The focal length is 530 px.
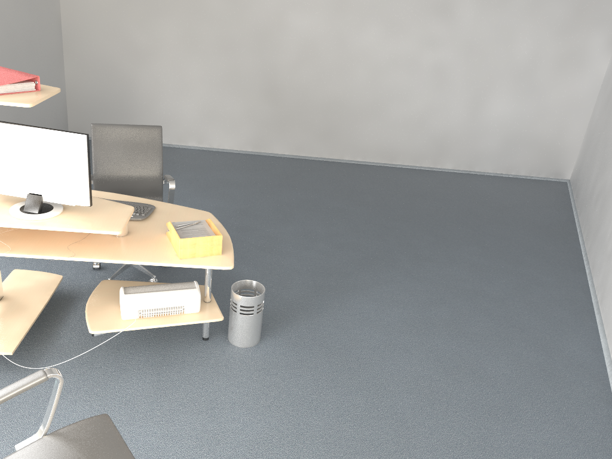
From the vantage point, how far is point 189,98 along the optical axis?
681 centimetres

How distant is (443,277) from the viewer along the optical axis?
177 inches

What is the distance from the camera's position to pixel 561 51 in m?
6.96

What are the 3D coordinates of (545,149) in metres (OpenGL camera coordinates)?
(3.39, 1.14, -7.51)

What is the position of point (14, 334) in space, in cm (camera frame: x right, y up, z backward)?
(-162, -59, -295)

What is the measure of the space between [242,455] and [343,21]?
5.50 m

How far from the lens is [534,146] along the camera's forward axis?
7481 millimetres

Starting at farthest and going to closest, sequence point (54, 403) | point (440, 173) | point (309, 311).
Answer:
1. point (440, 173)
2. point (309, 311)
3. point (54, 403)

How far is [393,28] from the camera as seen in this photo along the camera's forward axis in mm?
6665

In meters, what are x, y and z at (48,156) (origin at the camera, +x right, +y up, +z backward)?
(-1.25, 0.36, -2.57)

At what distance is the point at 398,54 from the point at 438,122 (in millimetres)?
1097

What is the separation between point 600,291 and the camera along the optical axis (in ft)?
14.3

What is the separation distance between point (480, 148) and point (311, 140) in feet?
7.80

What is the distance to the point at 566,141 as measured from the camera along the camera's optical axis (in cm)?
749

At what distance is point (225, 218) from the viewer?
509 cm

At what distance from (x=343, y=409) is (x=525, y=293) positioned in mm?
2242

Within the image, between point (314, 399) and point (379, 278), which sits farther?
point (379, 278)

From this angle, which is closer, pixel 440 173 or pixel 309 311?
pixel 309 311

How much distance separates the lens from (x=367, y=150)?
7.29 m

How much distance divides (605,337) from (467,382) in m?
1.35

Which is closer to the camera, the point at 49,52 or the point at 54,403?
the point at 54,403

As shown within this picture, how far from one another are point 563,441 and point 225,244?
84.2 inches

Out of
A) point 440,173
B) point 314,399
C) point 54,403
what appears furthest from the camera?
point 440,173
